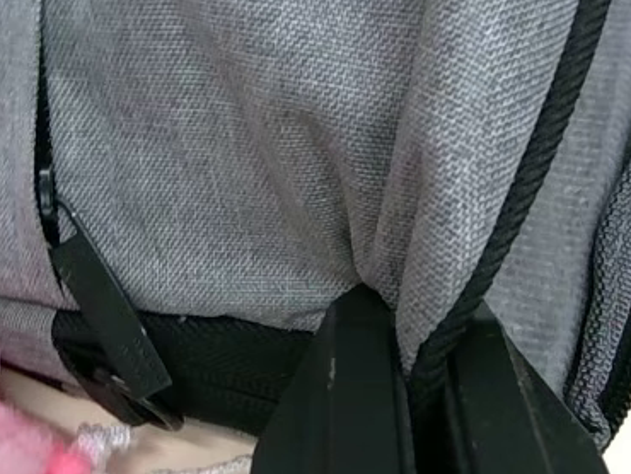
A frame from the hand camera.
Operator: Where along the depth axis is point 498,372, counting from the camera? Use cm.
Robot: In camera coordinates, point 498,372 has a depth of 7 centimetres.
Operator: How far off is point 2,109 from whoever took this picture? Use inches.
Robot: The depth of point 2,109 is 4 inches.
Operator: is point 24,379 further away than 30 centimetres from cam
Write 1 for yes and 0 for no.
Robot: 0
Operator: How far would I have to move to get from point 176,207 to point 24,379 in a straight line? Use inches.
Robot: Point 24,379 lies at a distance from point 176,207 of about 2 inches.
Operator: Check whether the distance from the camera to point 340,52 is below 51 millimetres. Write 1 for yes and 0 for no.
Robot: 0
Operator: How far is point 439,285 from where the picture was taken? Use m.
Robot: In this image, the depth of point 439,285 is roughly 0.07 metres.
